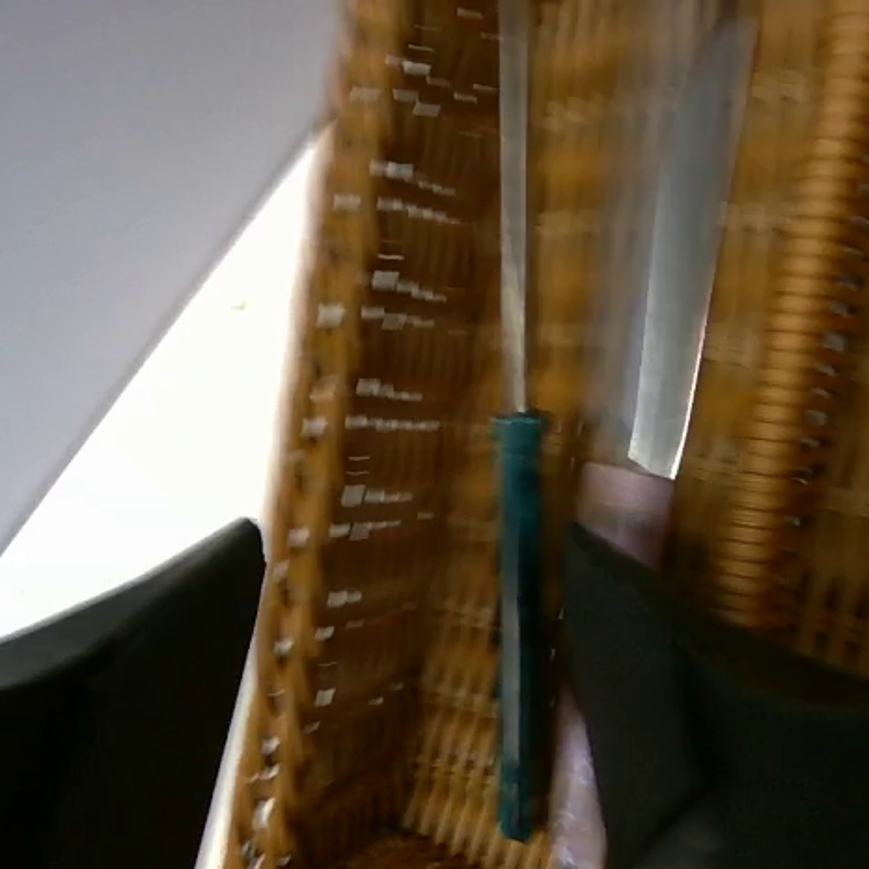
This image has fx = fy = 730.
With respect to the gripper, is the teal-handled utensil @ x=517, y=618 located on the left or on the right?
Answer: Right.
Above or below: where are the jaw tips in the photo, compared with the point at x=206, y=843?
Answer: Above.
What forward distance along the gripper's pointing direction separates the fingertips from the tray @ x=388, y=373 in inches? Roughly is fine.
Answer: 2 in.
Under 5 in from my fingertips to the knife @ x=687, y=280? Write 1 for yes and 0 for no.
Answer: 1
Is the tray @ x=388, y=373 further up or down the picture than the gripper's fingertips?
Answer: Up.
